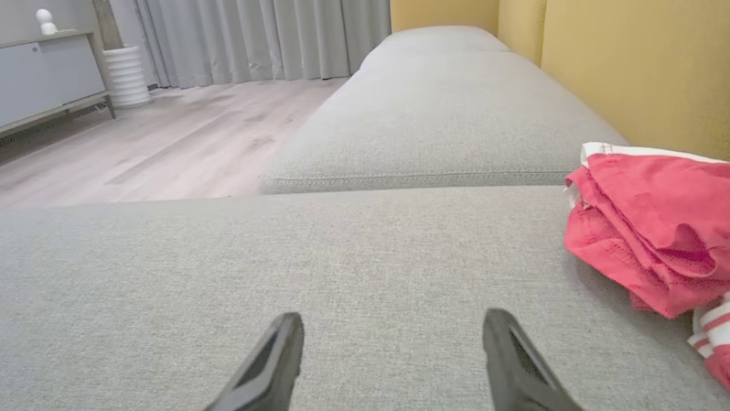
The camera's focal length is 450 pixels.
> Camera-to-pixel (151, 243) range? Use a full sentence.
Pixel (151, 243) sits 36.3 centimeters from the camera.
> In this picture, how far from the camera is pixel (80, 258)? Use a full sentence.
From the viewpoint of this photo, pixel (80, 258) is 35.1 centimeters away.
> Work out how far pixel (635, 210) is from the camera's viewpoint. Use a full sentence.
The camera depth at pixel (635, 210) is 24.2 centimeters.
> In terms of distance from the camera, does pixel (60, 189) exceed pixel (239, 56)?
no
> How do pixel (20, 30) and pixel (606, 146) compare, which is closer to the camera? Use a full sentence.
Of pixel (20, 30) and pixel (606, 146), the camera is closer to pixel (606, 146).
